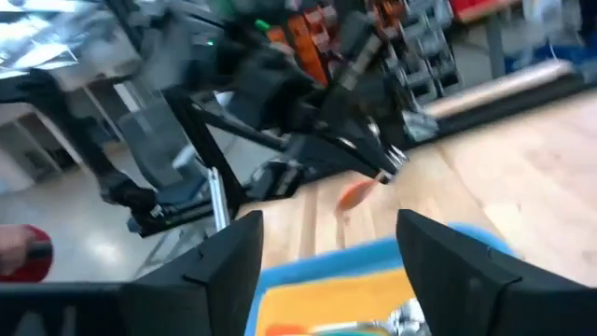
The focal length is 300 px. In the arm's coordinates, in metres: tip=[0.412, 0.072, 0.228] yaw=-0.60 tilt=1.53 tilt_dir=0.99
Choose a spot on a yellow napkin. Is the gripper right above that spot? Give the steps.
Yellow napkin: pixel (337, 300)
Going straight down, the gripper lands: below the image
Offset right in the image ≈ -0.059 m
Offset up in the image ≈ 0.169 m
Image right, in the arm's axes = (cos(yaw), sin(yaw)) = (cos(-0.60), sin(-0.60)) = (0.825, -0.565)
Image up, in the arm's axes = (-sin(yaw), cos(yaw)) = (0.565, 0.825)
Move = offset right · image right + offset up · image up = -0.059 · (0.825, -0.565) + 0.169 · (0.565, 0.825) = (0.047, 0.173) m
Goal = tip + move = (0.412, 0.072) + (0.047, 0.173) = (0.459, 0.245) m
Length of the move = √(0.047² + 0.173²) = 0.179 m
Lined up (within 0.02 m)? 0.179 ≥ 0.02, so no
